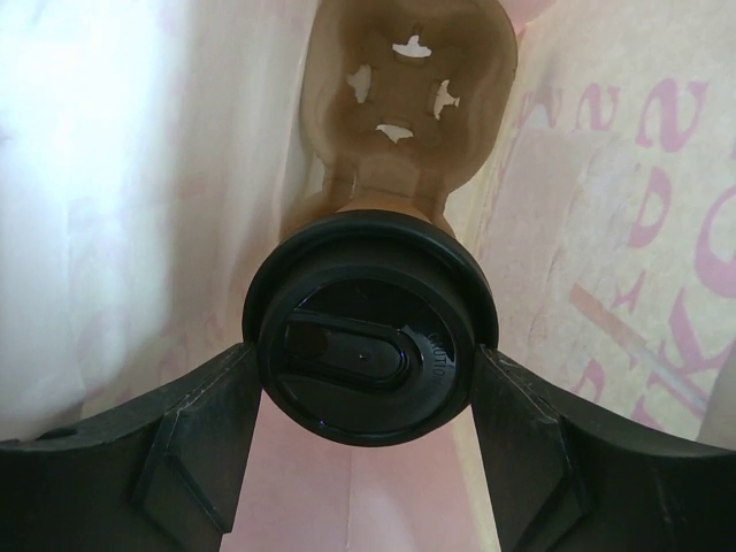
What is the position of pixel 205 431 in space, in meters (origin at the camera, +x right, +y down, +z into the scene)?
(-0.032, 0.032, 0.090)

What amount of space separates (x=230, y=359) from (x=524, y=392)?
2.84 inches

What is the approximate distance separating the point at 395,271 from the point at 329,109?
0.106 meters

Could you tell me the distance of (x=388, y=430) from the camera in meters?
0.145

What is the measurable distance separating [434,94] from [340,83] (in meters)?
0.042

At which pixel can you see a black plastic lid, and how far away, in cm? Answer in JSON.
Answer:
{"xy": [366, 345], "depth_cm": 13.5}

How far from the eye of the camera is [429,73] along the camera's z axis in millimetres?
198

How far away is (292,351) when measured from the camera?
139 mm

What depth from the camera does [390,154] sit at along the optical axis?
209 mm

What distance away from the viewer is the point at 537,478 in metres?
0.082

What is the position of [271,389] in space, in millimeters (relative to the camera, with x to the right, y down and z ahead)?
(-29, 36, 140)

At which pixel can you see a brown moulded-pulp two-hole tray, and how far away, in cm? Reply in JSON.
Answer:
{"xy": [403, 92], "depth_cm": 20.3}

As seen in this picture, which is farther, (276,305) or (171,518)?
(276,305)

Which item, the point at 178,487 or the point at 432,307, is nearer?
the point at 178,487

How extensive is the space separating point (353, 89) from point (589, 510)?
0.607ft

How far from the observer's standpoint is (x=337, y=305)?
132 mm

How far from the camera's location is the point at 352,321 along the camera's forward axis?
133 millimetres

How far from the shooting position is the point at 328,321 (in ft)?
0.435
